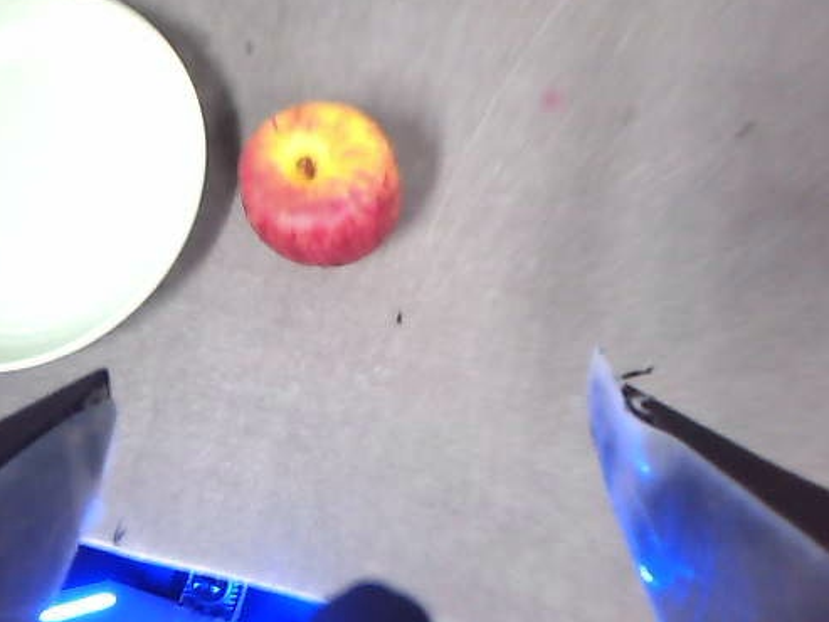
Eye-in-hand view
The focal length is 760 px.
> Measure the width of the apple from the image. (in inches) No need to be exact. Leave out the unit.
3
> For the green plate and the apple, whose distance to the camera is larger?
green plate
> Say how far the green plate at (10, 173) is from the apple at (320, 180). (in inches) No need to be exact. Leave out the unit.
7
